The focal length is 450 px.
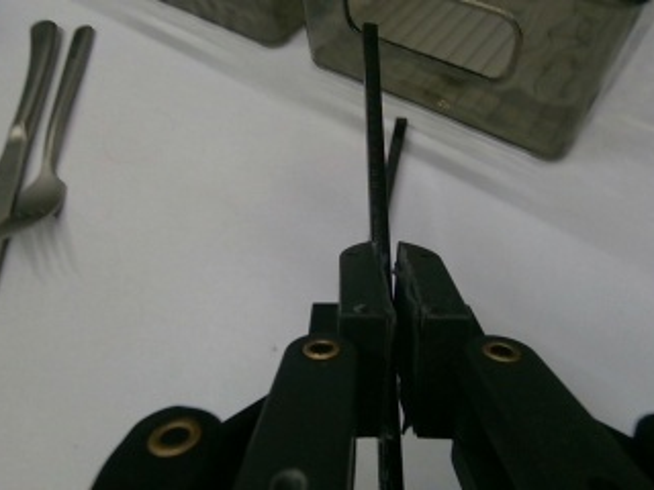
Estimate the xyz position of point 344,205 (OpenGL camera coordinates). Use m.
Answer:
(0.008, 0.018, -0.199)

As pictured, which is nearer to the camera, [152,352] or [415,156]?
[152,352]

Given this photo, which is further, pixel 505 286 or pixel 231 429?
pixel 505 286

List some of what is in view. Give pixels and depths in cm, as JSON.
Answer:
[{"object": "black chopstick", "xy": [377, 154], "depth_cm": 12.9}]

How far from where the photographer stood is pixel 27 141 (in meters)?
0.25

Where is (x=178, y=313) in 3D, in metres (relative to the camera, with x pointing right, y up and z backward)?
(-0.060, -0.028, -0.182)

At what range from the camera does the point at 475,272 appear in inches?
6.83

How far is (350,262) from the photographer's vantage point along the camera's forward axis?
3.64 inches

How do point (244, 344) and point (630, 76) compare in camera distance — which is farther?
point (630, 76)

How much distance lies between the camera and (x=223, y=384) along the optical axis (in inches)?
6.48

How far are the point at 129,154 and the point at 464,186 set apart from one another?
170 mm

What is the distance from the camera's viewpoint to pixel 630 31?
151 mm

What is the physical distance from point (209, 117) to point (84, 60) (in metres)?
0.11

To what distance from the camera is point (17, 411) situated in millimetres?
170

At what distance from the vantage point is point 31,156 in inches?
9.57

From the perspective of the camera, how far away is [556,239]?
176 mm

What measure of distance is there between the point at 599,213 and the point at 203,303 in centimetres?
16.8

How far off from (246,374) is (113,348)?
0.06 metres
